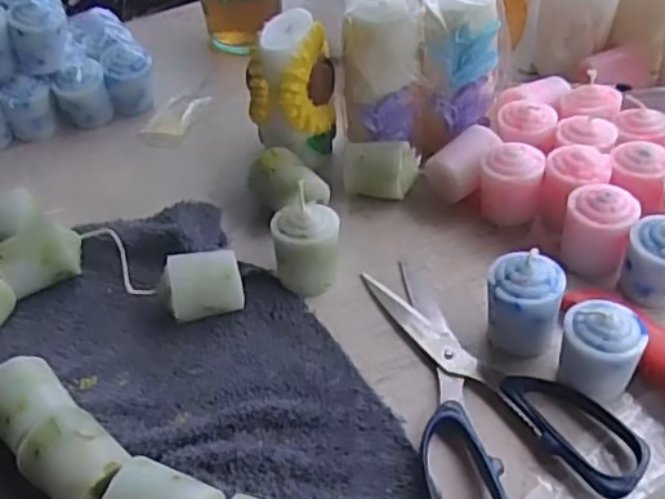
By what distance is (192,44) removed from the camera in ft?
2.130

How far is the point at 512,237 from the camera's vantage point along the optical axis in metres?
0.463

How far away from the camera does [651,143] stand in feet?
1.452

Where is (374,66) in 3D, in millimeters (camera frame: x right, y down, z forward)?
(26, -115, 470)

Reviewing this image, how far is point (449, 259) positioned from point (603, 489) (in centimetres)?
16.7

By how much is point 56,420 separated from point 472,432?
0.635ft

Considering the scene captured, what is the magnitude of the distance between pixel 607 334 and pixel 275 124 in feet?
0.842

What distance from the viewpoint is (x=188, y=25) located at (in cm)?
69.0

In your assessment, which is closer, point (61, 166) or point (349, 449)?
point (349, 449)

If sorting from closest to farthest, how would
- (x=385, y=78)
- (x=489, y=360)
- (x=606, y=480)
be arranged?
(x=606, y=480)
(x=489, y=360)
(x=385, y=78)

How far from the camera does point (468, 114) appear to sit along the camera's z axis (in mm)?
497

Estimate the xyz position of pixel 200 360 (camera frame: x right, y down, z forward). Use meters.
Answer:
(-0.072, 0.061, 0.401)

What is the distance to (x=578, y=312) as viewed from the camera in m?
0.355

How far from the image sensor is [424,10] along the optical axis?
454 millimetres

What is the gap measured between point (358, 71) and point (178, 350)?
20.9cm

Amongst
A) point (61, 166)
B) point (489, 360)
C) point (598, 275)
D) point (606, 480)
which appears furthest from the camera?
point (61, 166)

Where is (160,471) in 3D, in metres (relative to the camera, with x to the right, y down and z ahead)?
(-0.073, 0.094, 0.310)

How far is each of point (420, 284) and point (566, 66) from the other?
240mm

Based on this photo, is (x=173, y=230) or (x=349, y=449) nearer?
(x=349, y=449)

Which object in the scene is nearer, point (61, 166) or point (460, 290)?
point (460, 290)

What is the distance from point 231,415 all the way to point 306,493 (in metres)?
0.058

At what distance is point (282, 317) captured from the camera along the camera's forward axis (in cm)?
41.9

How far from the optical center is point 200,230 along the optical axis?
46.0 centimetres
